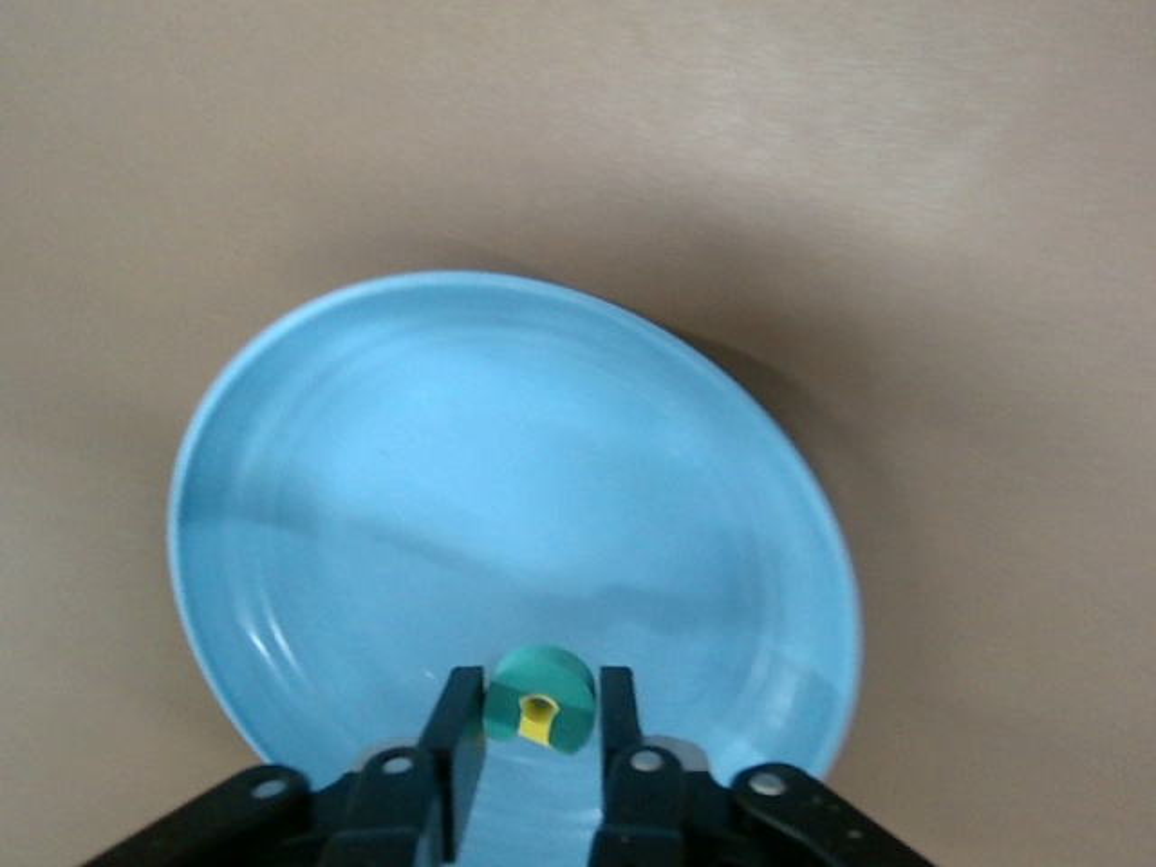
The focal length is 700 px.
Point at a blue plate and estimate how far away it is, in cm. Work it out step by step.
Position in the image: (452, 468)
Edges: (170, 530), (835, 525)
Span in pixels = √((835 − 170)² + (530 − 525)²) = 665 px
Real span ≈ 18.8 cm
Depth = focal length × real span / span in pixels = 700 × 18.8 / 665 = 19.8 cm
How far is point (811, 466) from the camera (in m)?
0.19
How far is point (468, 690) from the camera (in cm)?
14.8
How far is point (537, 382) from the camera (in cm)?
19.0
